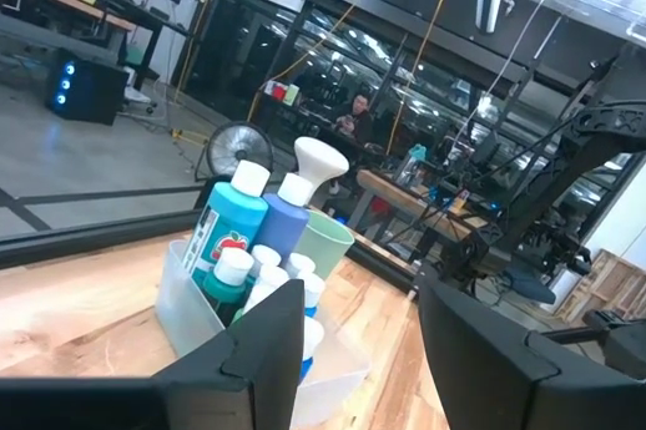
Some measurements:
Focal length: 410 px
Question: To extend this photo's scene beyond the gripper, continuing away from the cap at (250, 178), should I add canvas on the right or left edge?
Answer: right

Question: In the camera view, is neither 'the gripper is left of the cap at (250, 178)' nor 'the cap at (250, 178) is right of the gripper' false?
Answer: no

